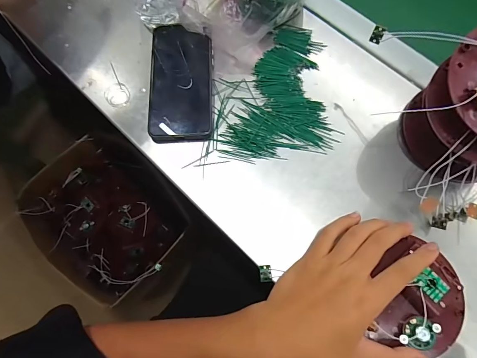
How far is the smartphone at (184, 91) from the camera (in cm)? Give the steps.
Opposite edges: (179, 24), (178, 142)
Real size across the line of sight: about 15.0 cm
Apparent size = sqrt((179 - 178)^2 + (142 - 24)^2) = 118 px
Focal length: about 310 px
Distance = focal length * real size / apparent size = 310 * 15.0 / 118 = 39.4 cm
